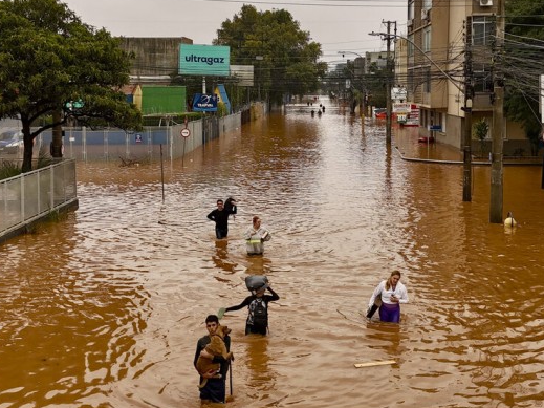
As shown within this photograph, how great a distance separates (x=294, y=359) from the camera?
1232 cm

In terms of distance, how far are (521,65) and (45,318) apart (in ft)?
88.7

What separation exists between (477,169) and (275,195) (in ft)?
47.9

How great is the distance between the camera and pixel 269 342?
13.1 metres

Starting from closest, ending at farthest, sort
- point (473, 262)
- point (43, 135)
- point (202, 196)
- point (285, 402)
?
1. point (285, 402)
2. point (473, 262)
3. point (202, 196)
4. point (43, 135)

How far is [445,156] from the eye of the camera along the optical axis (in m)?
48.6

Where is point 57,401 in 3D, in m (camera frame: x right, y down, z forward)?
(-2.92, 2.68, 10.50)

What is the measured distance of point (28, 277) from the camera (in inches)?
697

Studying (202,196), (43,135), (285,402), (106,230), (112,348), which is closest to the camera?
(285,402)

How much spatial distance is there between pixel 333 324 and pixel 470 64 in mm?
16193

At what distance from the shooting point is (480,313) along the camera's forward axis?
14.9 metres

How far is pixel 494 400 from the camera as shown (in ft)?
34.6

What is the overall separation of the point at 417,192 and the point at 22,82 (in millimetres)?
16631

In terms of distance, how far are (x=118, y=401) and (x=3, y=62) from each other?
55.5 feet

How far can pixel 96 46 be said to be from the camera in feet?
87.4

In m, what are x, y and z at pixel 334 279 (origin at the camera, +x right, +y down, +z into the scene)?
(1.43, 1.72, 17.67)

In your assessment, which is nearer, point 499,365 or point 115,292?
point 499,365

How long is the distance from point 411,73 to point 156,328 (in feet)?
156

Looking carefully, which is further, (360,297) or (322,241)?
(322,241)

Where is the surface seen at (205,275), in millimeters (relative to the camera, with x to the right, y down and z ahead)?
(-1539, 1662, 18037)

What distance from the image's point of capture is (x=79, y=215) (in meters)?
27.0

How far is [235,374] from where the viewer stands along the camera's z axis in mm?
11560

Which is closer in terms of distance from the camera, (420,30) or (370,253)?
(370,253)
